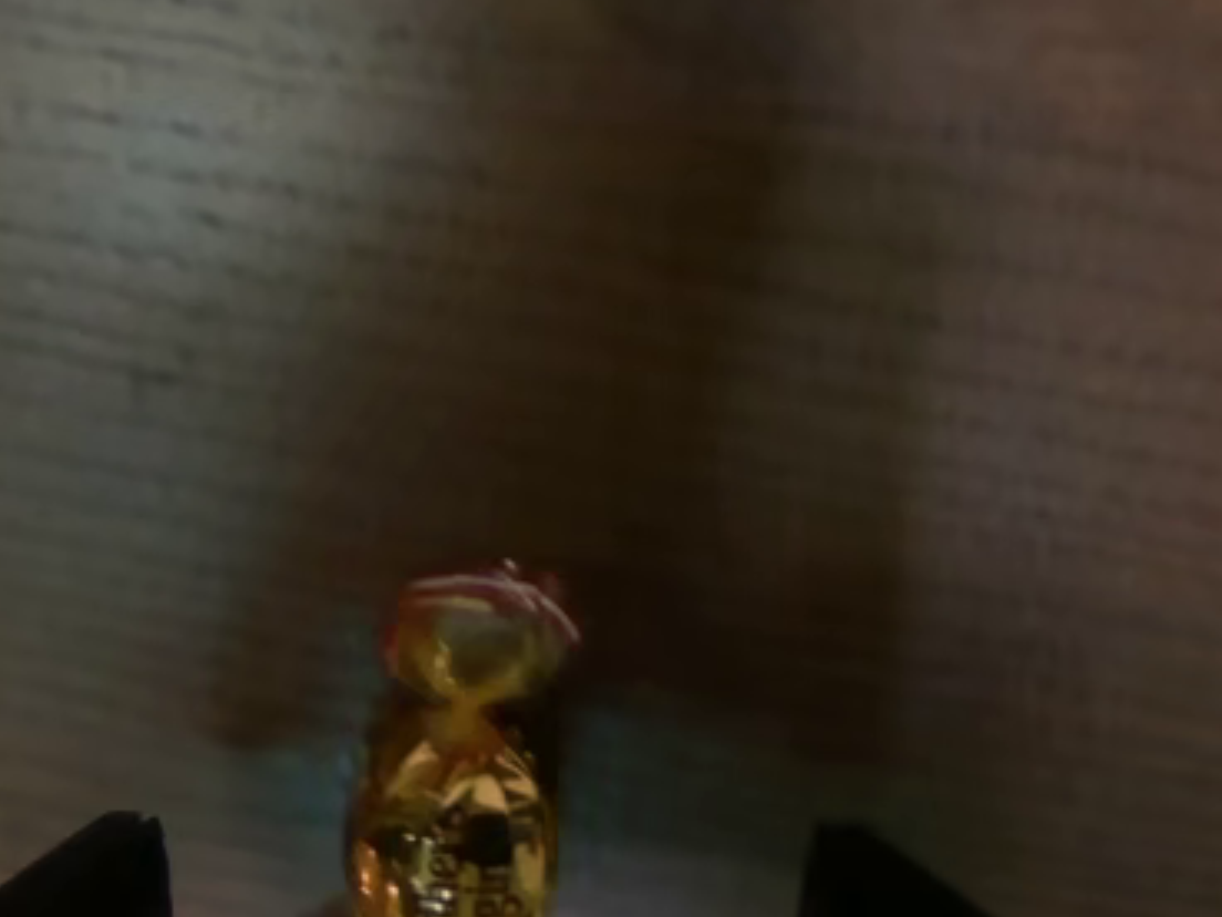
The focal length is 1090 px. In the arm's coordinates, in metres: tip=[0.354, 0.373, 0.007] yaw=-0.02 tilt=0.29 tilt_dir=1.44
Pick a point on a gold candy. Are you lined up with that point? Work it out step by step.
Gold candy: at (456, 828)
Going straight down, the gripper lands at: (510, 812)
Offset right in the image ≈ -0.004 m
Offset up in the image ≈ 0.001 m
Image right, in the arm's axes = (cos(yaw), sin(yaw)) = (cos(-0.02), sin(-0.02)) = (1.000, -0.020)
Image up, in the arm's axes = (-sin(yaw), cos(yaw)) = (0.020, 1.000)
Move = offset right × image right + offset up × image up = -0.004 × (1.000, -0.020) + 0.001 × (0.020, 1.000) = (-0.004, 0.001) m
Goal = tip + move = (0.354, 0.373) + (-0.004, 0.001) = (0.350, 0.374) m
Length of the move = √((-0.004)² + 0.001²) = 0.004 m
Lined up (within 0.02 m)? 0.004 < 0.02, so yes
